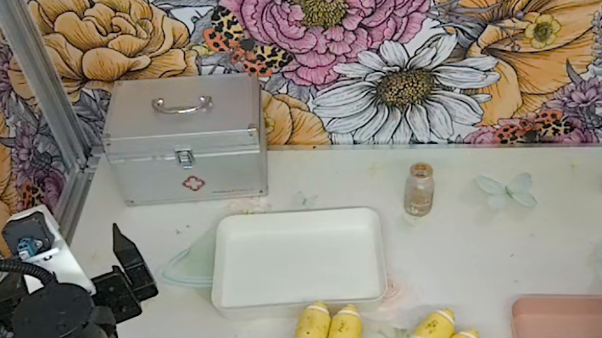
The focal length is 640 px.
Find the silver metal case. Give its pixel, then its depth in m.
(165, 140), 1.058 m
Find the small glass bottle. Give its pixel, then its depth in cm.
(419, 188), 111.1 cm
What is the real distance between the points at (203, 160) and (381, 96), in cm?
34.4
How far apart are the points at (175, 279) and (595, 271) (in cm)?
69.3
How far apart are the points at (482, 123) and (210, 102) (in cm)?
51.1
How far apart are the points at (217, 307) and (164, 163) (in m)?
0.267
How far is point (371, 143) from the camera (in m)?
1.281
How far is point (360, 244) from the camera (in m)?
1.106
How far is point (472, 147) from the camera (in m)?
1.292
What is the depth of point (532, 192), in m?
1.176
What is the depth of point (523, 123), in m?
1.245
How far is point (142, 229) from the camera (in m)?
1.120
